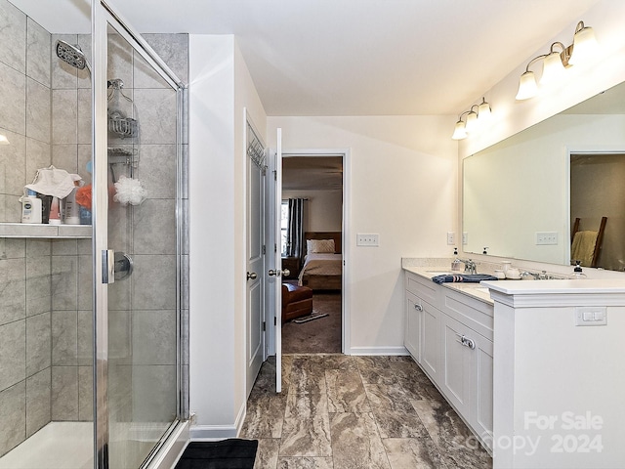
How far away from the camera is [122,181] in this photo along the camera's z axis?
1492 mm

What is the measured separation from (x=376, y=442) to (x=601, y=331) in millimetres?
1261

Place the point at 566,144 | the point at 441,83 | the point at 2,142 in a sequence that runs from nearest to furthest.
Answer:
the point at 2,142 → the point at 566,144 → the point at 441,83

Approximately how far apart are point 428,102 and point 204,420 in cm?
295

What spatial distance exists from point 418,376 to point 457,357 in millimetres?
801

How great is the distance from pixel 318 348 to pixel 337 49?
2.69 m

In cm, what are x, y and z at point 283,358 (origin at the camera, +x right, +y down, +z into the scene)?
(-27, 118, 313)

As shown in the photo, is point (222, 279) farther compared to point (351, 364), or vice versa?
point (351, 364)

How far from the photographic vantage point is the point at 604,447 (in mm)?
1306

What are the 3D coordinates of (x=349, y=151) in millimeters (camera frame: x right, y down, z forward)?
(361, -812, 3244)

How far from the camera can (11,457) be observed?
1.62 metres

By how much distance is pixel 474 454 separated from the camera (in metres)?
1.77

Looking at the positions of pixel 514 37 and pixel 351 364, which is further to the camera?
pixel 351 364

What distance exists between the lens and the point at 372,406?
2.26 meters

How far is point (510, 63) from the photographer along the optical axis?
2.25m

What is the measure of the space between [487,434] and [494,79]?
2390 millimetres

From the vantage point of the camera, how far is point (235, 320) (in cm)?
195

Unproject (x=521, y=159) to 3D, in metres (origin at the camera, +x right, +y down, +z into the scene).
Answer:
(1.47, -0.52, 2.30)

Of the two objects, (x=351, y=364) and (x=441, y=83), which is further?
(x=351, y=364)

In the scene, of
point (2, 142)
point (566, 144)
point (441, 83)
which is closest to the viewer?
point (2, 142)

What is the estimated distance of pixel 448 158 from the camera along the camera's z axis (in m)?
3.25

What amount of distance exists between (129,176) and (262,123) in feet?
5.43

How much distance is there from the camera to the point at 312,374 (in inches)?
109
